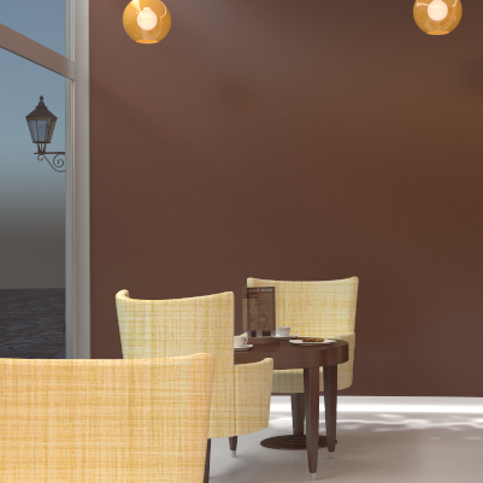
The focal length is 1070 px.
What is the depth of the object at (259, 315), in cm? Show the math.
Opposite edges: (255, 286), (256, 338)
True span ≈ 28.8 cm
Apparent span = sqrt((256 - 255)^2 + (338 - 286)^2) = 52 px
Distance from the camera = focal length * true span / apparent span = 1070 * 28.8 / 52 = 592.6 cm
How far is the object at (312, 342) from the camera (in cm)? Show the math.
Opposite edges: (289, 342), (336, 342)
True span ≈ 26.0 cm
Apparent span = 336 - 289 = 47 px
Distance from the camera = focal length * true span / apparent span = 1070 * 26.0 / 47 = 591.9 cm
